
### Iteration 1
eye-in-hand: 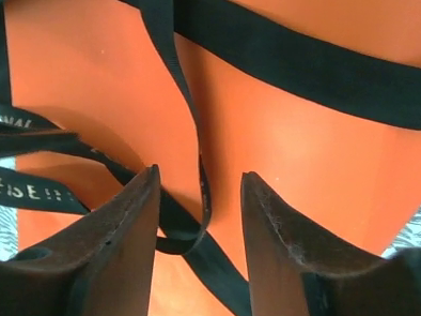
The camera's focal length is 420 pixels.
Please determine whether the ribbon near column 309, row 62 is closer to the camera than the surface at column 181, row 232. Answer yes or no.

Yes

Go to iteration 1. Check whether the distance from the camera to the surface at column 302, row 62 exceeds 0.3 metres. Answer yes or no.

No

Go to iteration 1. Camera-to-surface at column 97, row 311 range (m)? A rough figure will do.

About 0.07 metres


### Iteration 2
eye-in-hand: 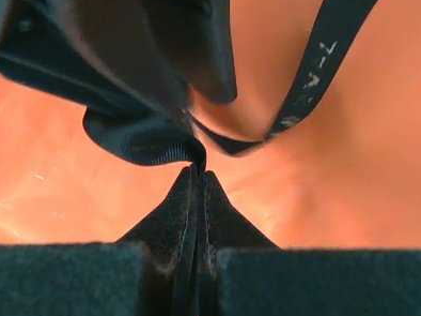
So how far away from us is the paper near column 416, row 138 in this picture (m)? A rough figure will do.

About 0.19 metres


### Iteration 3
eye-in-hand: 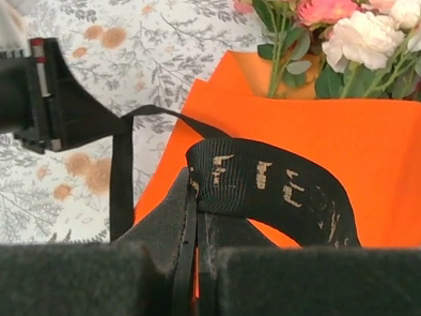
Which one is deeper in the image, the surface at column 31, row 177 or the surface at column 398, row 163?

The surface at column 31, row 177


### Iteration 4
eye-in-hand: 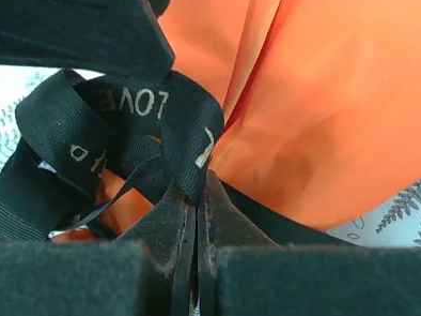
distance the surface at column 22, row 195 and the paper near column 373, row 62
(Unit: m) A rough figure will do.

About 0.14 metres

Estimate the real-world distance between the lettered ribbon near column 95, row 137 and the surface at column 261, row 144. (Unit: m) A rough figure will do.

About 0.06 metres

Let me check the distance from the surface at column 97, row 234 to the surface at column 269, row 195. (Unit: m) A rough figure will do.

About 0.07 metres

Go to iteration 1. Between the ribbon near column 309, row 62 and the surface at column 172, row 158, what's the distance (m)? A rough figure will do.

About 0.10 metres

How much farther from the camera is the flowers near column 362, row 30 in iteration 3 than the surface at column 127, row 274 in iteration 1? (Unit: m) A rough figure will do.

0.31 metres

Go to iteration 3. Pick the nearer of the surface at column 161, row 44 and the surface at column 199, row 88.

The surface at column 199, row 88

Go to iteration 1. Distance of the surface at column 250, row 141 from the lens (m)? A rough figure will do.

About 0.20 metres

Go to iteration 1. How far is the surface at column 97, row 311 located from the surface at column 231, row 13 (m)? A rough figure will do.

About 0.14 metres

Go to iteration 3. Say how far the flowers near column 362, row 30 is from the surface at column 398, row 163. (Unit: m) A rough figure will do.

About 0.13 metres

